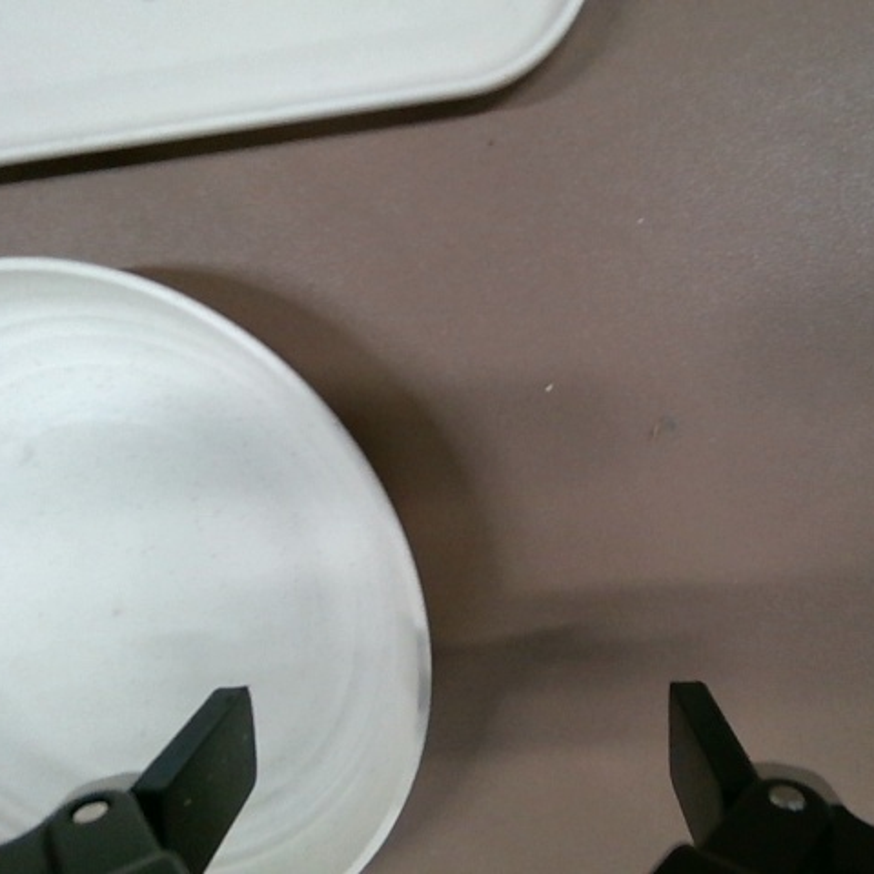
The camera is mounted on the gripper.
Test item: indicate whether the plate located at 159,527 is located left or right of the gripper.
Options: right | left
left
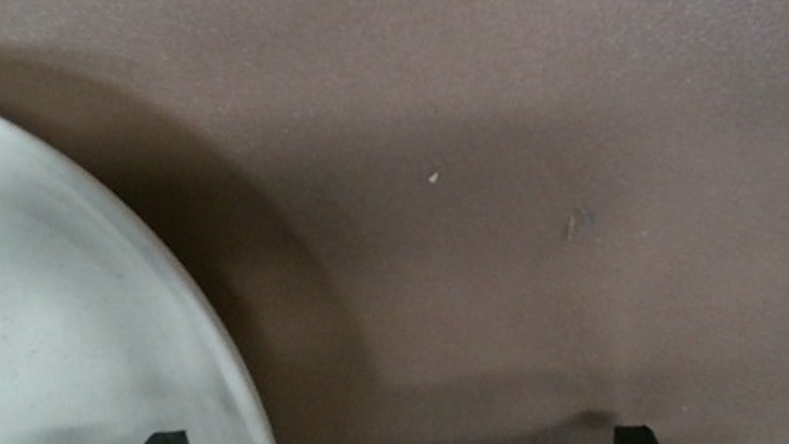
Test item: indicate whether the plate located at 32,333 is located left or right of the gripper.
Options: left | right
left
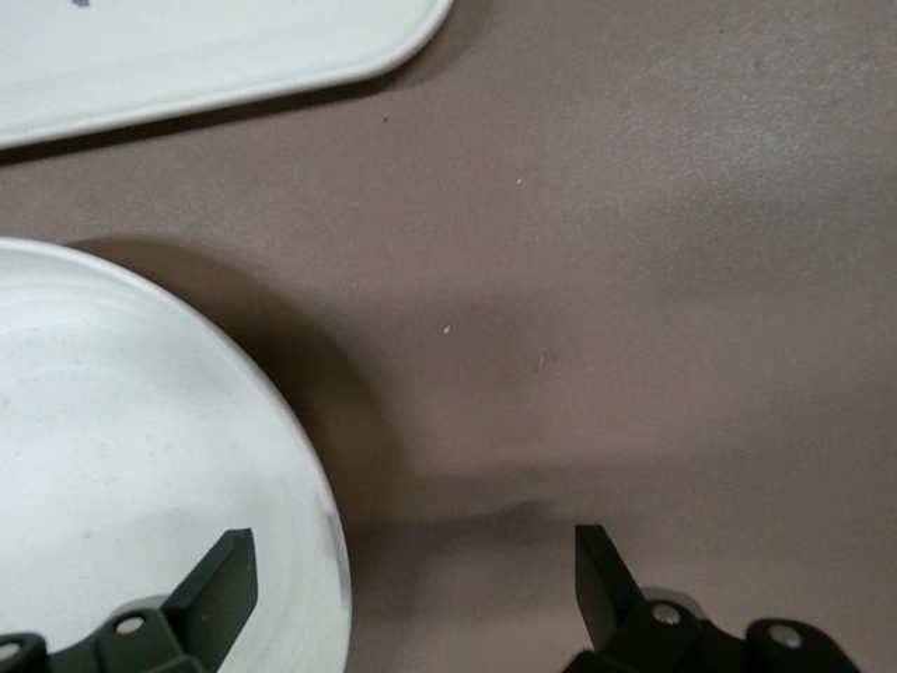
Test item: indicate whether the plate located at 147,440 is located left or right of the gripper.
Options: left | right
left
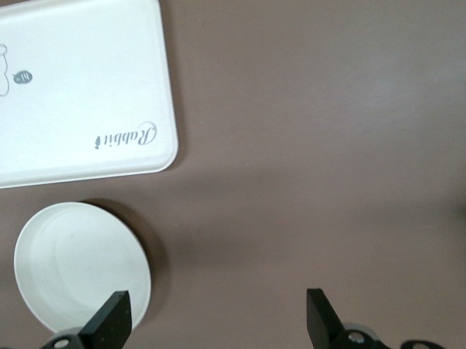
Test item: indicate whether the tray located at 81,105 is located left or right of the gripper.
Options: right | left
left
